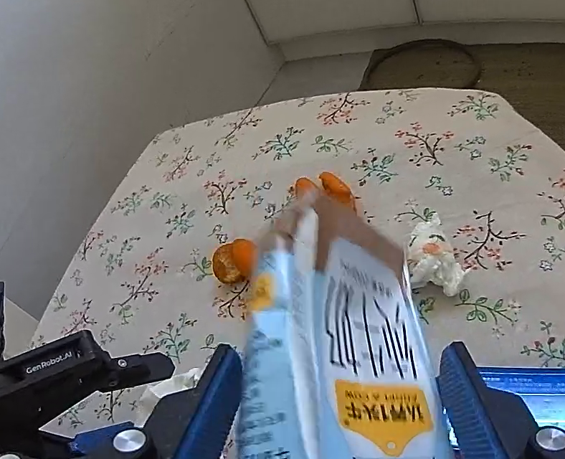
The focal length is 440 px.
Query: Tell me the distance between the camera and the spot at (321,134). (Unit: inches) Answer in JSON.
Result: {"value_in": 17.2}
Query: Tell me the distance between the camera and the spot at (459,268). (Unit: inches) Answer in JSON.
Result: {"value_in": 11.3}
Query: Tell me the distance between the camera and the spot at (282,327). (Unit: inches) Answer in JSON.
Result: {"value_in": 4.3}
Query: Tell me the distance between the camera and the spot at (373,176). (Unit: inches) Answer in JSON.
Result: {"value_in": 14.9}
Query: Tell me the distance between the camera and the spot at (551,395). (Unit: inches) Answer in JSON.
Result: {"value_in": 7.3}
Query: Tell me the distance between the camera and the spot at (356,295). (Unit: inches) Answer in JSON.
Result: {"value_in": 4.7}
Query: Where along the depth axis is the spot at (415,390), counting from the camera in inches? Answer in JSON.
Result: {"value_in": 4.2}
